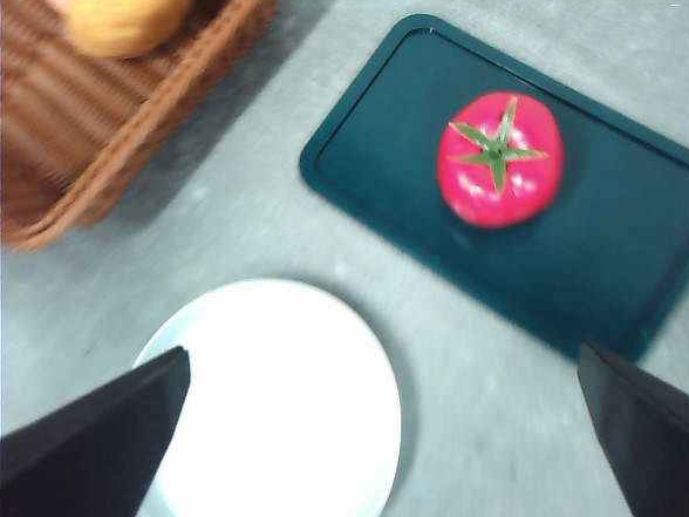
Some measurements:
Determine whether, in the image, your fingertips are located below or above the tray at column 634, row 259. below
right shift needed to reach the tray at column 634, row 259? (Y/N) Y
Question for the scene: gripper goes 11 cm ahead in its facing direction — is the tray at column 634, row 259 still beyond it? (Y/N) Y
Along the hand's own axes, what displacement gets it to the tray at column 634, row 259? 16.0 cm right, 6.6 cm down and 20.7 cm forward
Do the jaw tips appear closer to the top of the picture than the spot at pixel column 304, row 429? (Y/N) Y
